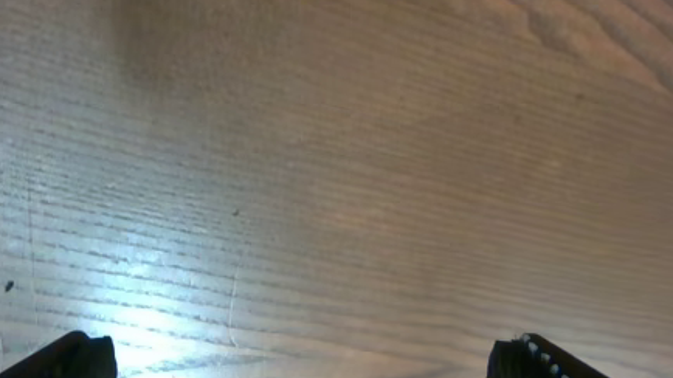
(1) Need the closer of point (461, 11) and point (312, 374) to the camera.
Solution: Point (461, 11).
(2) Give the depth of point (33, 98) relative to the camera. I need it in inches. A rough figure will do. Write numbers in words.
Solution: Seven inches.
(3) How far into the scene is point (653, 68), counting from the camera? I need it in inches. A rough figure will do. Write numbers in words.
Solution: Eleven inches.
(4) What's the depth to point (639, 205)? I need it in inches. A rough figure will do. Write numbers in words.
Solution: Twelve inches.
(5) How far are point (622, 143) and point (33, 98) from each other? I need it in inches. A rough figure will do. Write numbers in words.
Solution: Eleven inches.
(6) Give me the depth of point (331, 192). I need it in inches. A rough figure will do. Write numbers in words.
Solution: Nine inches.
